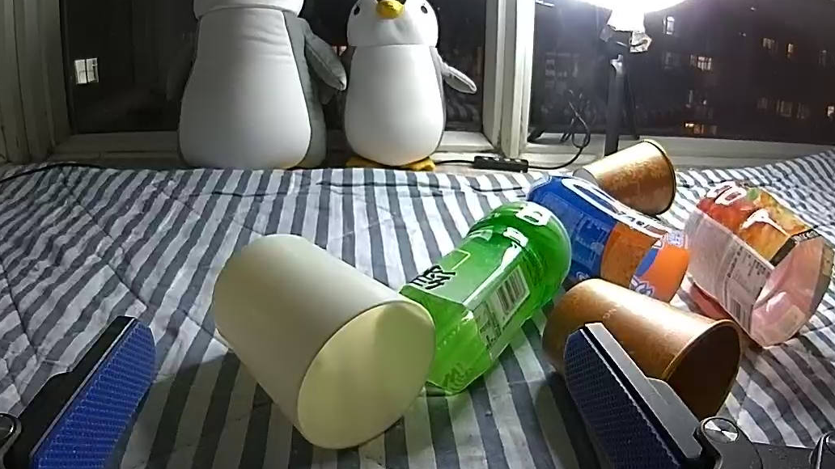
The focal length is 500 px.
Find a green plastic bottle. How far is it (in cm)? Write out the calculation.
Location: (508, 267)
Edge pixels: (450, 251), (520, 330)
Size in the image = sqrt((520 - 450)^2 + (330 - 251)^2) = 106 px
True size: about 5.4 cm
Depth = focal length * true size / size in the image = 500 * 5.4 / 106 = 25.5 cm
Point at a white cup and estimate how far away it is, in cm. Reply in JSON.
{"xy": [337, 348], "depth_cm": 17.6}
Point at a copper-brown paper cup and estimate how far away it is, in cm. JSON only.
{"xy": [679, 348], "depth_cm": 15.3}
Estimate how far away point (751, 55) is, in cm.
62.7
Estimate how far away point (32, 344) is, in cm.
24.4
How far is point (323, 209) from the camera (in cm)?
44.6
